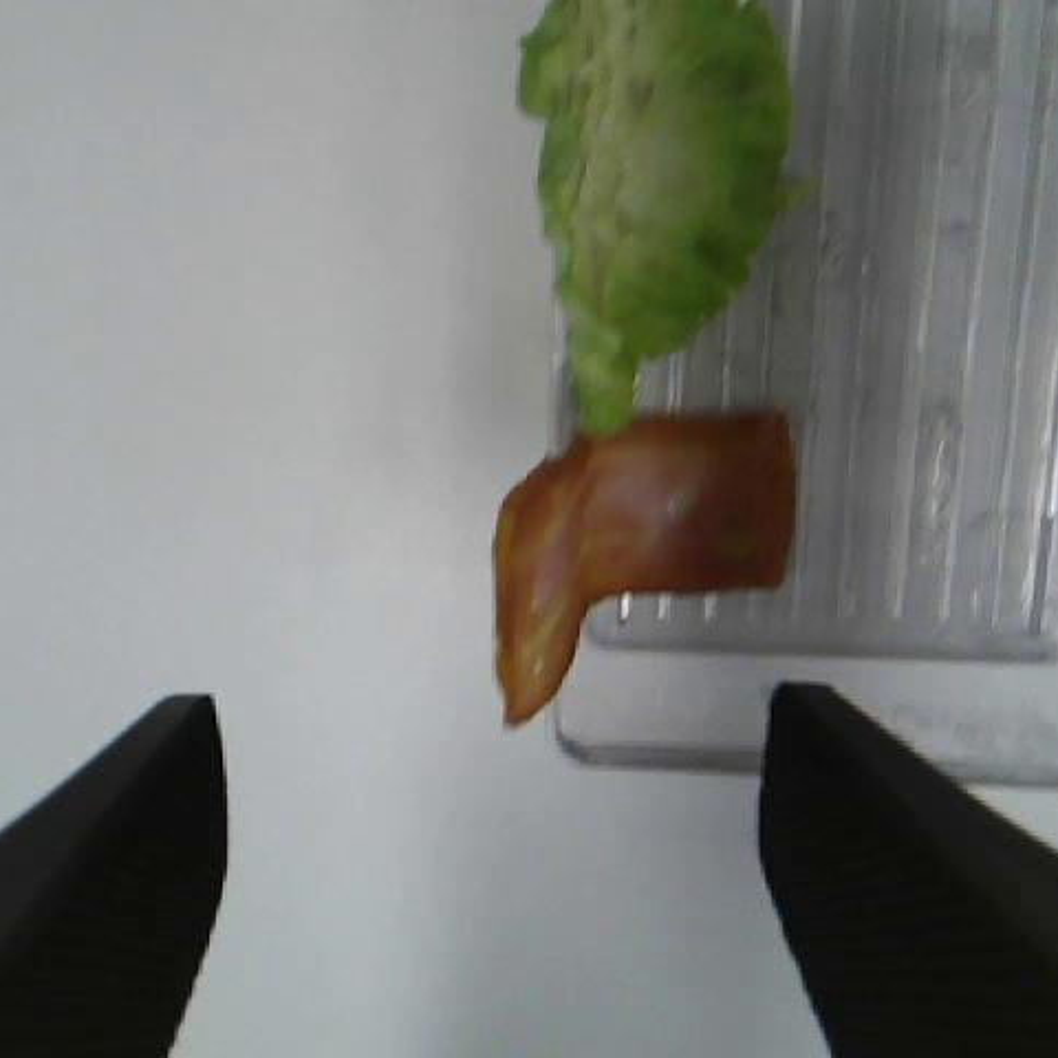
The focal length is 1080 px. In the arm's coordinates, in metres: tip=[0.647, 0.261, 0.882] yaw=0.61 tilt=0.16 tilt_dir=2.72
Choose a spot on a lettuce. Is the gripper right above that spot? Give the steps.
Lettuce: at (657, 179)
Going straight down, the gripper lands at: (512, 575)
Offset right in the picture ≈ 0.028 m
Offset up in the picture ≈ 0.070 m
Picture right, in the arm's axes = (cos(yaw), sin(yaw)) = (cos(0.61), sin(0.61)) = (0.820, 0.573)
Picture up, in the arm's axes = (-sin(yaw), cos(yaw)) = (-0.573, 0.820)
Move = offset right · picture right + offset up · picture up = 0.028 · (0.820, 0.573) + 0.070 · (-0.573, 0.820) = (-0.017, 0.073) m
New position = tip + move = (0.647, 0.261) + (-0.017, 0.073) = (0.630, 0.334) m
Distance to move = √((-0.017)² + 0.073²) = 0.075 m
Lined up (within 0.02 m)? 0.075 ≥ 0.02, so no
